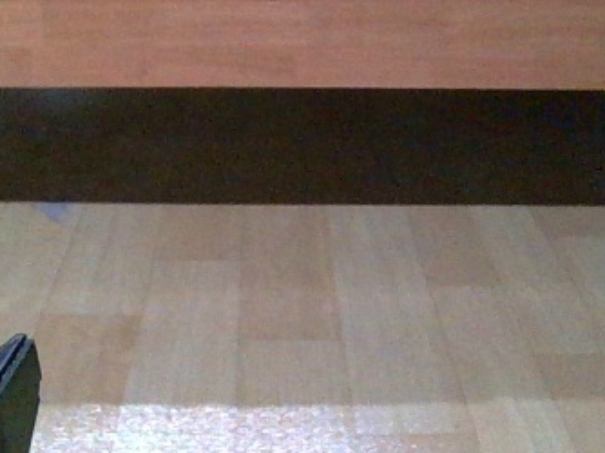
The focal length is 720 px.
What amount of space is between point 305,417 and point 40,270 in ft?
1.411

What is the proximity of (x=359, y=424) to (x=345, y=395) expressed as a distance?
0.044m

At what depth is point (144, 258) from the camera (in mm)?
1006

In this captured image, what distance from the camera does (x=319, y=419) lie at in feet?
2.572

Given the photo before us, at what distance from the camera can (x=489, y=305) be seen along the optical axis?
0.950 metres

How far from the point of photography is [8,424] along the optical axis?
90 mm

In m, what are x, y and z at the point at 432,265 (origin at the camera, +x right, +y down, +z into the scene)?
(0.179, 0.053, 1.012)

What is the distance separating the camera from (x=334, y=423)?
2.557 ft

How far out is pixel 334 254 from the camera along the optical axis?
102.5 cm

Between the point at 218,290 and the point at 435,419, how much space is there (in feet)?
1.078

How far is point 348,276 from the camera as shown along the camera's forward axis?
990mm

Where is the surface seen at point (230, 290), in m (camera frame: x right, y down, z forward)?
(-0.095, 0.085, 0.957)

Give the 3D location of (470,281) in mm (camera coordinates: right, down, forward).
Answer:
(225, 74, 986)

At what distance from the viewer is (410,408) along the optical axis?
0.801 metres

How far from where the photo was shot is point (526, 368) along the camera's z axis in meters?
0.857
